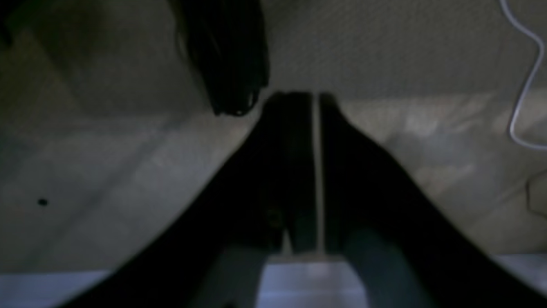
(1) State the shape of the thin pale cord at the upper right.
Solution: It is a long, thin, curved line.
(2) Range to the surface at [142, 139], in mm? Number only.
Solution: 809
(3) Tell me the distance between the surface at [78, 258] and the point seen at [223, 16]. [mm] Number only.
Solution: 931
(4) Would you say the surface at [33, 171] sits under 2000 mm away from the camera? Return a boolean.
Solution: true
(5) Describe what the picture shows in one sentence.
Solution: A dim, blurry close-up shows a dark gripper-like shape in front of a greyish surface, with a black object at the top and a thin pale cord at the upper right.
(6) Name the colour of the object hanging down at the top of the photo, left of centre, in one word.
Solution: Black
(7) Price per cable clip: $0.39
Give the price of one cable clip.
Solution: $0.39 per clip
